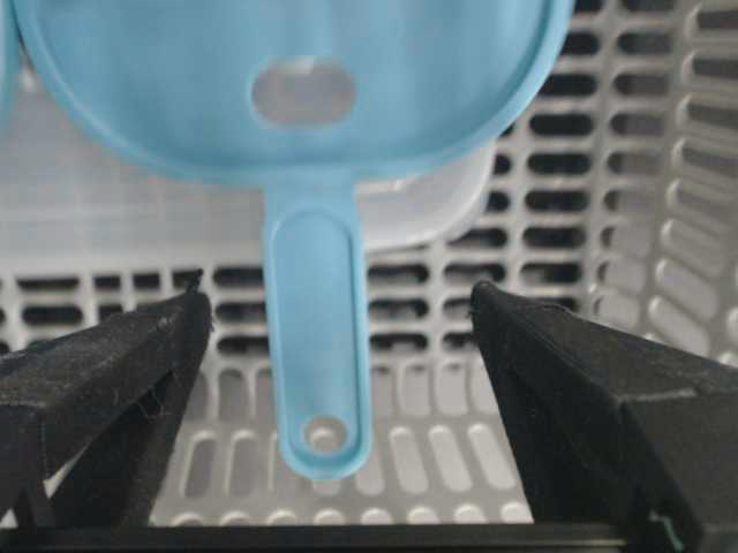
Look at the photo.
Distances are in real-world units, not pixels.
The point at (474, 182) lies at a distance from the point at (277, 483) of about 135 mm.
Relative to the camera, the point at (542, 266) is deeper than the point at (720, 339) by 51 mm.
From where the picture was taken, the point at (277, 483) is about 258 mm away.
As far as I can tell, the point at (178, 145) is 177 mm from the camera.
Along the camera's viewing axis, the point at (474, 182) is 184 mm out.
